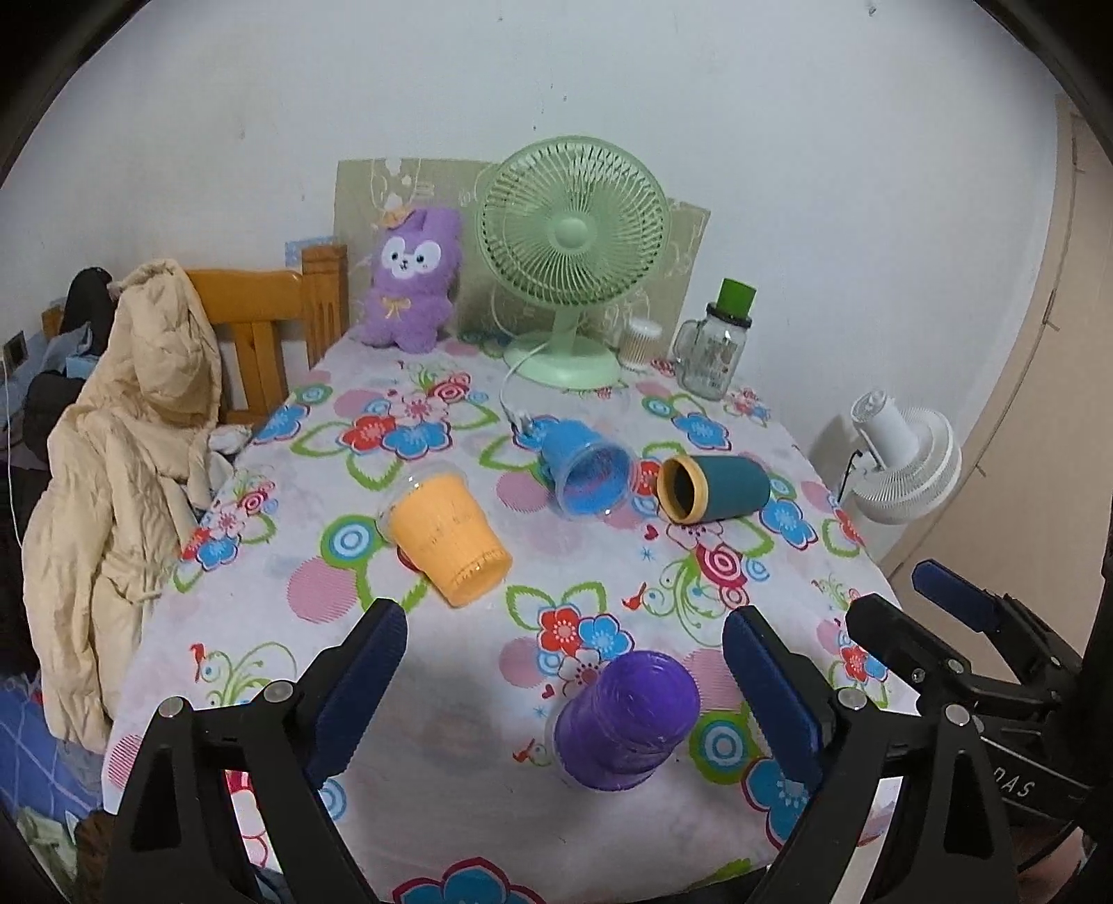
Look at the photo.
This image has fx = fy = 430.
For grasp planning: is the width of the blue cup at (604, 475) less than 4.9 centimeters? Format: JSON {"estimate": false}
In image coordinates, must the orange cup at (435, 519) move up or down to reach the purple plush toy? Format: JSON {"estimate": "up"}
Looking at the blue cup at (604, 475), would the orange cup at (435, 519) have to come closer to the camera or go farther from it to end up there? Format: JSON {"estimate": "farther"}
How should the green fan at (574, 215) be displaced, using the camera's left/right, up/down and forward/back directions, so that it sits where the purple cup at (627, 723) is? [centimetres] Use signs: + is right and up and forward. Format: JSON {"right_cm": 1.5, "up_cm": -38.9, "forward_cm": -22.2}
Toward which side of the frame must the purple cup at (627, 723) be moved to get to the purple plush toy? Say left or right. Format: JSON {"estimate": "left"}
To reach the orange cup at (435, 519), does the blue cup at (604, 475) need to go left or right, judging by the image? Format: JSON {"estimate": "left"}
